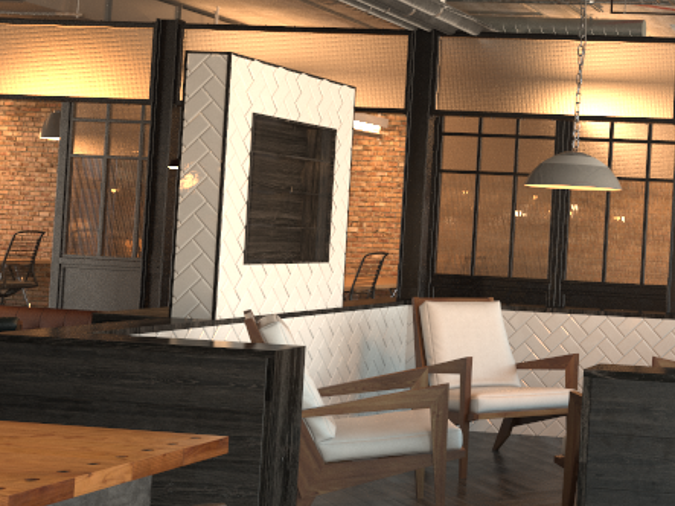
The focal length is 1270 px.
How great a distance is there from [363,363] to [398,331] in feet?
1.69

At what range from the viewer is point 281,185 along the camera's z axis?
713 centimetres

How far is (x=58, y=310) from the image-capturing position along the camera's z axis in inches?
389

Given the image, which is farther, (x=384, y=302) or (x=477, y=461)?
(x=384, y=302)

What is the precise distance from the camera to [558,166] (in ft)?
20.9

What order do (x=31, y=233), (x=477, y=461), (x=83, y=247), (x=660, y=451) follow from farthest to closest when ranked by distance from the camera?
(x=31, y=233) > (x=83, y=247) > (x=477, y=461) > (x=660, y=451)

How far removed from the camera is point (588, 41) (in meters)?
8.93

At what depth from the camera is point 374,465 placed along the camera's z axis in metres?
5.75

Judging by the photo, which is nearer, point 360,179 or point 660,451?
point 660,451

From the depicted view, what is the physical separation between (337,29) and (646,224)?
2.71 meters

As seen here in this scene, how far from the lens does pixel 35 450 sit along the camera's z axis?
3212 mm

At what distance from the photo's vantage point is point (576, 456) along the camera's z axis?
215 inches

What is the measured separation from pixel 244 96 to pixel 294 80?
499mm

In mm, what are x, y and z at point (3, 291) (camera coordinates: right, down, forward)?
(-3587, 429, 16819)

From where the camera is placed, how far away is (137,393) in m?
5.42

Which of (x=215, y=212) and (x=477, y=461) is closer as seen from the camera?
(x=215, y=212)

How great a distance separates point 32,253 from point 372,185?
3.75 m

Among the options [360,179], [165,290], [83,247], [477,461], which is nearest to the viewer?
[477,461]

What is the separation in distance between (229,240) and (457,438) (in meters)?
1.64

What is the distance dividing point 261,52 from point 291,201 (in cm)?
303

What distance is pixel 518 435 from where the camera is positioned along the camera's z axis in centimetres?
832

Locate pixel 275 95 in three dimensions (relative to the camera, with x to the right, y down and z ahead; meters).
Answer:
(-0.29, -0.81, 7.00)

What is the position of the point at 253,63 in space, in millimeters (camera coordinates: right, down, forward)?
(-384, -945, 6799)
